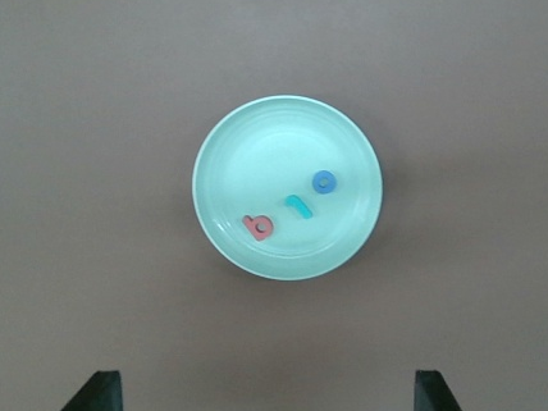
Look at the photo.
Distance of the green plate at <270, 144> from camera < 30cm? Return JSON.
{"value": false}
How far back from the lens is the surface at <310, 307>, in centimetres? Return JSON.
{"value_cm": 57.1}
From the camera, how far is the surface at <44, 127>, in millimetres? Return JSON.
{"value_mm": 544}
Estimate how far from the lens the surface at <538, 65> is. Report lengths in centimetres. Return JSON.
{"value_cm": 49.5}
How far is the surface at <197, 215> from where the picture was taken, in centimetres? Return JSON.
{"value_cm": 52.8}
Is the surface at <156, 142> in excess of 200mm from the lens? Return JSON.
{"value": true}
